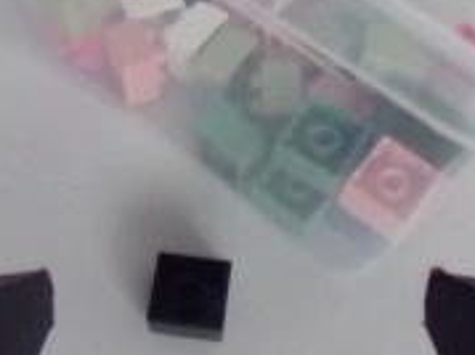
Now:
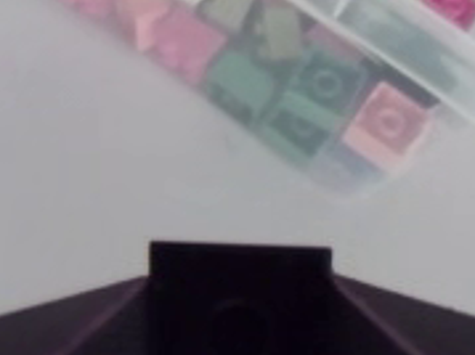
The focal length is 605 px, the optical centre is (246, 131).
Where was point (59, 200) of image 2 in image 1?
[29, 257]
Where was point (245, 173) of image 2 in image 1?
[234, 241]
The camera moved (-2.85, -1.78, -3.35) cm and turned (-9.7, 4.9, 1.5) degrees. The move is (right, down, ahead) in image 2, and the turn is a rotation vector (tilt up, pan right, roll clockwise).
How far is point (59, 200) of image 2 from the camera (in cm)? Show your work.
Same point in image 1: (29, 257)
Lens distortion: too large to triangulate
Estimated depth ≈ 29.9 cm
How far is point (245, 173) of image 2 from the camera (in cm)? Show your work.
Same point in image 1: (234, 241)
Lens distortion: small
Without the rotation = (234, 241) rotated by (9.7, -4.9, -1.5) degrees = (184, 139)
Parallax in x = 184 - 245 = -61 px
Pixels from centre = 184 - 246 = -62 px
Depth = (focal length × move right - pixels from centre × move ahead) / parallax = (605 × (-2.85) - (-62) × (-3.35)) / (-61) = (-1724.25 - 207.7) / (-61) = -1931.95 / (-61) = 31.7 cm
